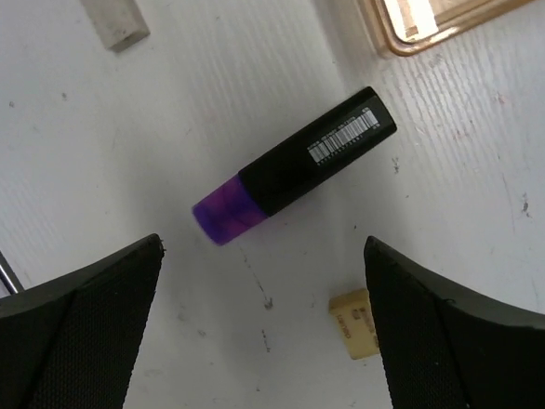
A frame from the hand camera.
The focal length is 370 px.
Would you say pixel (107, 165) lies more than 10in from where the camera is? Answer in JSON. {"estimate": false}
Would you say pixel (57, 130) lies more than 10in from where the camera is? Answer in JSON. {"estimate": false}
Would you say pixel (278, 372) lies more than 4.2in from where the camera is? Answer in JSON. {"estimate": true}
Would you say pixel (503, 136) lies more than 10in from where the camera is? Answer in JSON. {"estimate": false}
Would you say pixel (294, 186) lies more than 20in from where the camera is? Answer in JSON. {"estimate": false}
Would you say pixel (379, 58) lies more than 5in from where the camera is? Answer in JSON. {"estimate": true}
